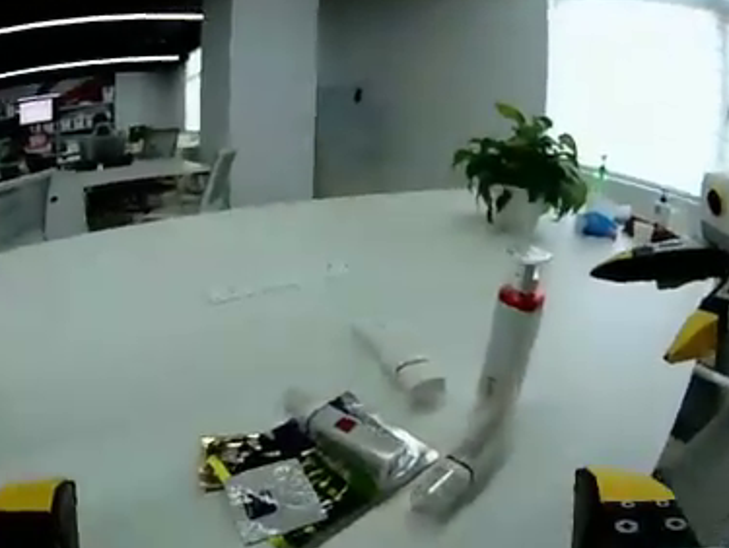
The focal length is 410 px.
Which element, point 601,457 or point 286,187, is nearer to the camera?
point 601,457

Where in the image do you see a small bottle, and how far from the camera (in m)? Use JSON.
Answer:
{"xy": [366, 440], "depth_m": 0.303}

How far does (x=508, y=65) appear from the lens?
2501 mm

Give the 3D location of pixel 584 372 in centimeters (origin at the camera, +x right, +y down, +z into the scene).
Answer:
(28.6, 12.2, 46.6)

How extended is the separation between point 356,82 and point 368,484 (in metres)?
3.931

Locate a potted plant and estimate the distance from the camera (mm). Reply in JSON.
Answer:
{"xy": [527, 170], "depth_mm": 1033}

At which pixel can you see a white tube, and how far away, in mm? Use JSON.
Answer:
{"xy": [399, 360], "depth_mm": 430}

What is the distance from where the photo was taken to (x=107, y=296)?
57.8 centimetres

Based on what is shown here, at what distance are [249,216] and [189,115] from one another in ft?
18.617

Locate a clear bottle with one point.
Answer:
(444, 484)

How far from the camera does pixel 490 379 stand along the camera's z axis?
14.90 inches

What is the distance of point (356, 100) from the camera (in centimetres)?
370.7

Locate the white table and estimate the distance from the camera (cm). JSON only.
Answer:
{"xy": [142, 387], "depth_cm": 38.3}

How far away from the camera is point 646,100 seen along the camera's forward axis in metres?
1.869

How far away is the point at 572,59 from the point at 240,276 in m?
2.583

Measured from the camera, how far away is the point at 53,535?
5.8 centimetres

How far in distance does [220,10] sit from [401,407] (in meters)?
3.361

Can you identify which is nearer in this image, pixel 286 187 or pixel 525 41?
pixel 525 41

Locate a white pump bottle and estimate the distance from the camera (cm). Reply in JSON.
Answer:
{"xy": [512, 344], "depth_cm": 35.7}

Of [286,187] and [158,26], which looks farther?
[158,26]

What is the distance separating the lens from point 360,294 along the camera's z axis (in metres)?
0.652

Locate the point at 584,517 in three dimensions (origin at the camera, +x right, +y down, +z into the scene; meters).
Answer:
(0.056, 0.059, 0.078)

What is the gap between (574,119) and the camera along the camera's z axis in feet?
7.498
